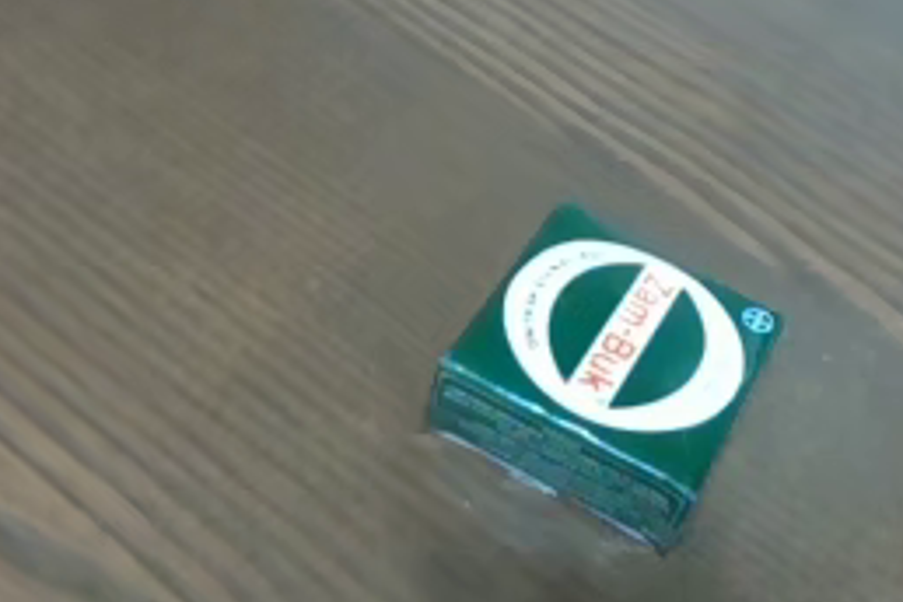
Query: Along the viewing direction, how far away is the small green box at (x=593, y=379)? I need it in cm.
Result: 24.7 centimeters.
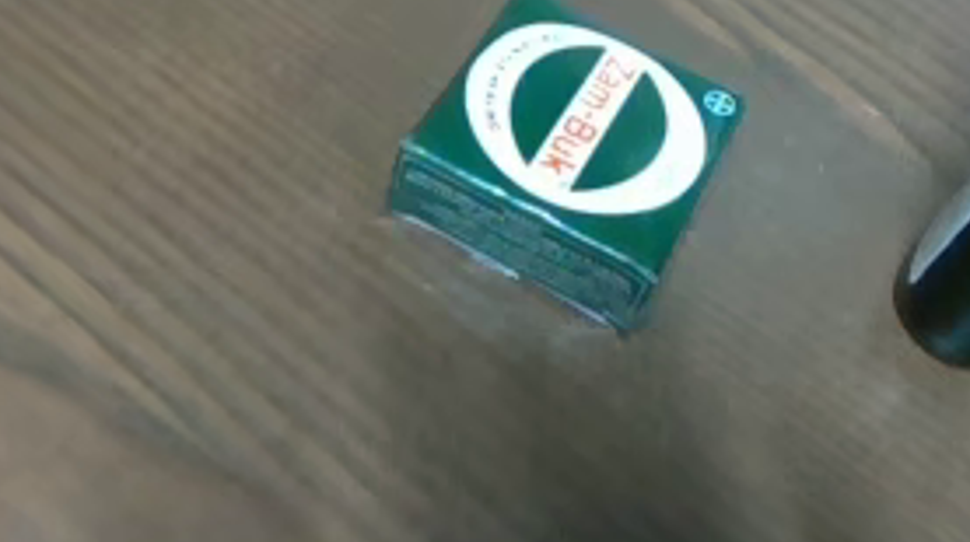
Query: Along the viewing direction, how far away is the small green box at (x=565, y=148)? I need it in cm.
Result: 25.0 centimeters.
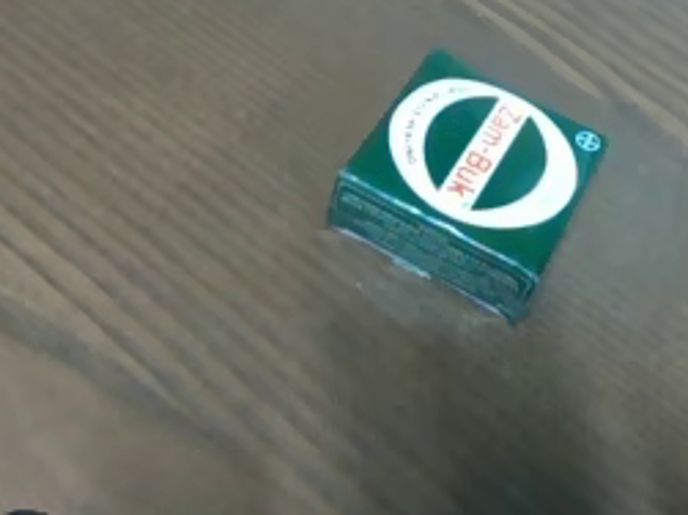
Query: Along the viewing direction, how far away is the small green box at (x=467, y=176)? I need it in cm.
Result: 25.0 centimeters.
